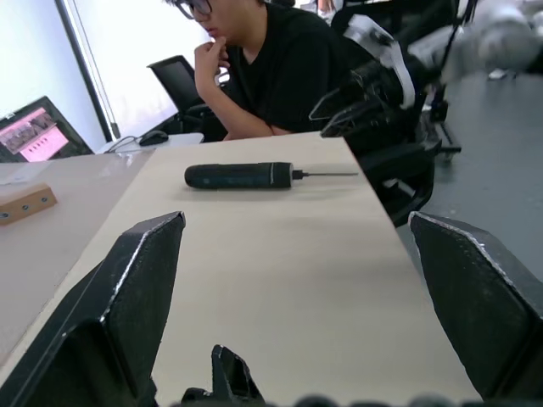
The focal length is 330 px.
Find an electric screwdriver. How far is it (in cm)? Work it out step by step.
Location: (263, 175)
Opposite edges: (185, 176), (357, 174)
Size in pixels = √((357 − 185)² + (176 − 174)²) = 172 px
True size ≈ 26.8 cm
Depth = focal length × true size / size in pixels = 330 × 26.8 / 172 = 51.4 cm
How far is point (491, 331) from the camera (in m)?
0.066
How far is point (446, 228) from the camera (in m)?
0.082
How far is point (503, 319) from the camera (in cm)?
6.3
